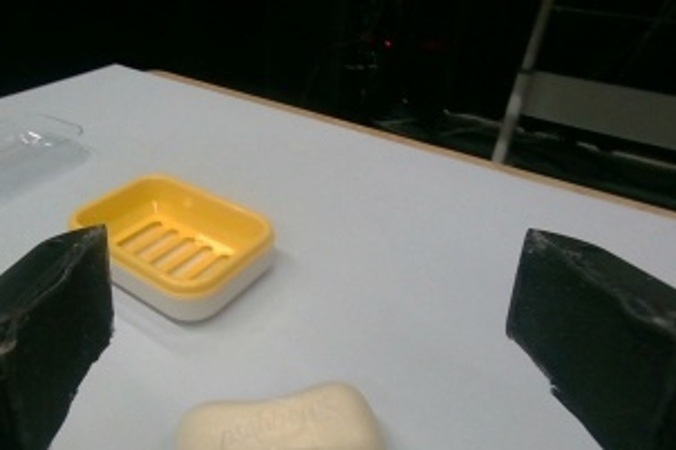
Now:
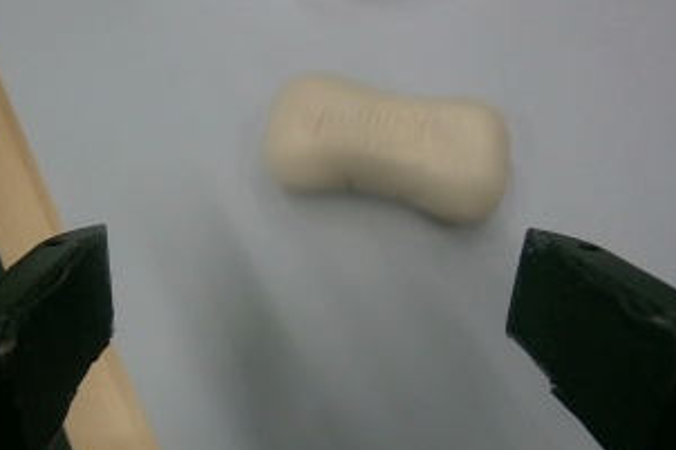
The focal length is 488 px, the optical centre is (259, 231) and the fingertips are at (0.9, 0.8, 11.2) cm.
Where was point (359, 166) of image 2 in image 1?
out of view
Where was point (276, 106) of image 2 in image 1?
[180, 442]
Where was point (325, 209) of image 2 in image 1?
out of view
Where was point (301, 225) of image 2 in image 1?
out of view
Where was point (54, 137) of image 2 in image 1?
out of view
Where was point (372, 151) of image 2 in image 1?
out of view
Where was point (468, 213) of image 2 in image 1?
out of view
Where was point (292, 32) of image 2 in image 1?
[169, 373]
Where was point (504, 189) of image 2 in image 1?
[383, 442]
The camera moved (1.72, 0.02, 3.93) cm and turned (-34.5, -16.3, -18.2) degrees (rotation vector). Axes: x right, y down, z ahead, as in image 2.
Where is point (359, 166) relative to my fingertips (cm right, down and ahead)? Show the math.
Match in image 1: out of view, so can't triangulate
Estimated depth ≈ 17.6 cm
Right of the camera = (x - centre x) · depth / focal length = (359 - 259) · 17.6 / 488 = 3.6 cm
Down from the camera = (y - centre y) · depth / focal length = (166 - 231) · 17.6 / 488 = -2.3 cm
Offset = (right, down, depth) - fingertips = (3.6, -2.3, 17.6) - (0.9, 0.8, 11.2) = (2.7, -3.1, 6.4) cm
Would the fingertips close on that exact spot? no
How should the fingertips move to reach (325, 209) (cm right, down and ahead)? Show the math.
Match in image 1: out of view, so can't triangulate
Estimated depth ≈ 20.0 cm
Right of the camera = (x - centre x) · depth / focal length = (325 - 259) · 20.0 / 488 = 2.7 cm
Down from the camera = (y - centre y) · depth / focal length = (209 - 231) · 20.0 / 488 = -0.9 cm
Offset = (right, down, depth) - fingertips = (2.7, -0.9, 20.0) - (0.9, 0.8, 11.2) = (1.8, -1.7, 8.8) cm
Would the fingertips close on that exact spot? no
